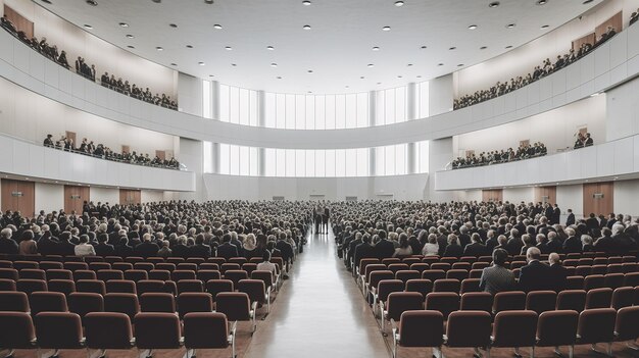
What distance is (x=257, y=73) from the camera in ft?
115

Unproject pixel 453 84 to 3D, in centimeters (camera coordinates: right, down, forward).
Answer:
(1116, -789, 3491)

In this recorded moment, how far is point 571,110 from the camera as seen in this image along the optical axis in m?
24.7

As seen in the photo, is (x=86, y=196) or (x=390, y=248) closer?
(x=390, y=248)

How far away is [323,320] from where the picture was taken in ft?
24.2

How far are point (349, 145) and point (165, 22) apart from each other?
24000mm

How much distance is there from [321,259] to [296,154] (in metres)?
31.5

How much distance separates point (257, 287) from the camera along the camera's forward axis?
712cm

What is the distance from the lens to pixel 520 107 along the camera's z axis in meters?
26.7

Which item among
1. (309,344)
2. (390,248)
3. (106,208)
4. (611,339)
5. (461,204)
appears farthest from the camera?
(461,204)

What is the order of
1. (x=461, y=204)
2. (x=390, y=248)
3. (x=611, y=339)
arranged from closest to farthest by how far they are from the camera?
(x=611, y=339) → (x=390, y=248) → (x=461, y=204)

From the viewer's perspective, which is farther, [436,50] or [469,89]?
[469,89]

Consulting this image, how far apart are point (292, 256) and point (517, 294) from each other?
27.3 feet

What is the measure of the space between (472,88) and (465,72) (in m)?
1.48

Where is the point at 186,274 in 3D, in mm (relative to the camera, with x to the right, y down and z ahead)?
(-2419, 1742, 7625)

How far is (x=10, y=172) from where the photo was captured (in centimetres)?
1723

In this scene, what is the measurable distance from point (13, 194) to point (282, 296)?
1739 cm

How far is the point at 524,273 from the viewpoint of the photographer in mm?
6414

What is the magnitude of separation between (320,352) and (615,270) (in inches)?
237

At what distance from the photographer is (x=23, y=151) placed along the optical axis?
18.2 meters

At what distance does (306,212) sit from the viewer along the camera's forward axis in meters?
26.9

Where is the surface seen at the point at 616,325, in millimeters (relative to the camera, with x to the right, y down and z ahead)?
(3503, 1737, 4961)

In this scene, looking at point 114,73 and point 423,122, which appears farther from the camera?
point 423,122
